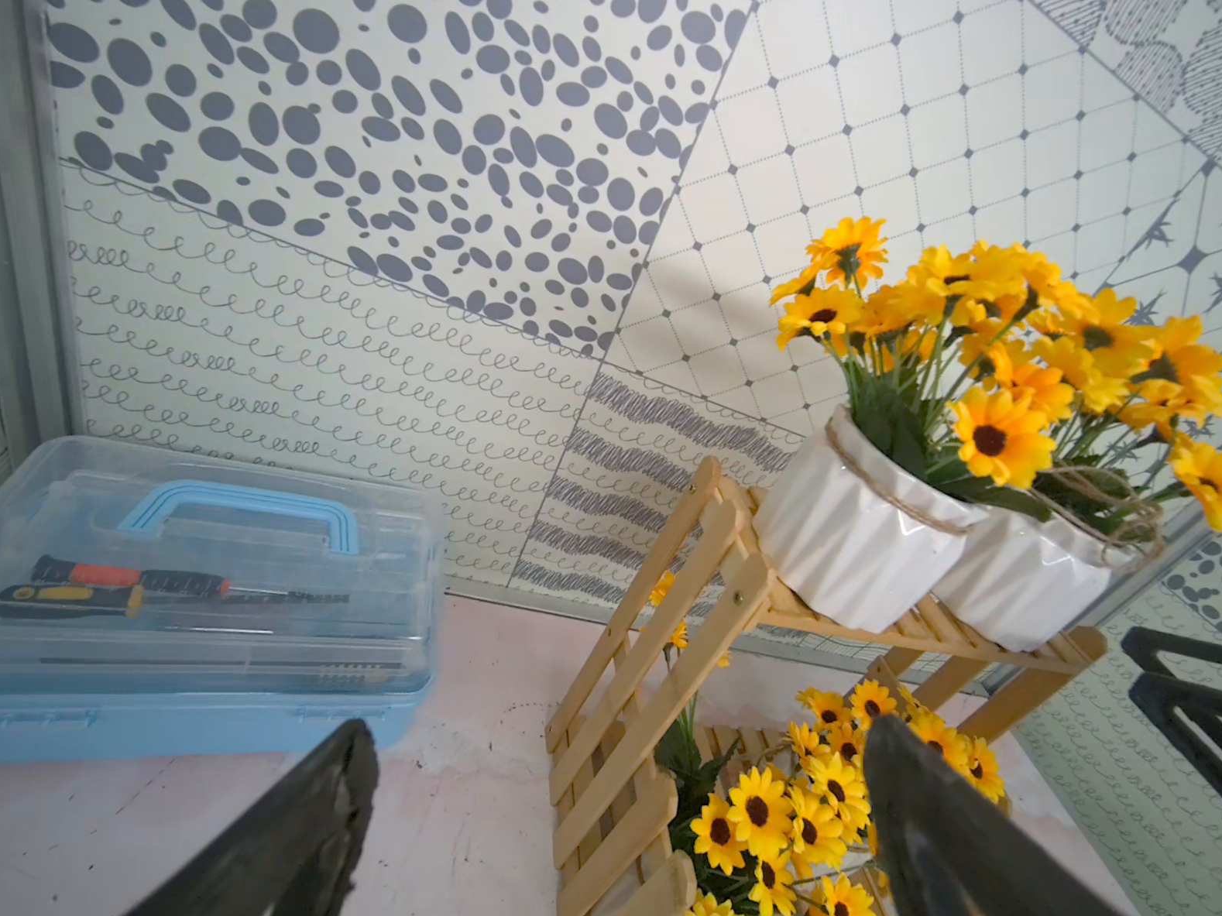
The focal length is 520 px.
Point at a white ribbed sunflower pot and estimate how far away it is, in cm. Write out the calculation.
Position in the image: (859, 530)
Endpoints: (805, 602), (903, 471)
Span in pixels = sqrt((903 - 805)**2 + (602 - 471)**2) = 164 px
Actual span ~ 7.7 cm
Depth = focal length * actual span / span in pixels = 520 * 7.7 / 164 = 24.4 cm
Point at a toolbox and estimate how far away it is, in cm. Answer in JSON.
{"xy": [162, 602], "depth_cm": 32.1}
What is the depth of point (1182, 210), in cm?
45.6
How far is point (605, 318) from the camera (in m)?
0.437
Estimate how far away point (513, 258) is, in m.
0.401
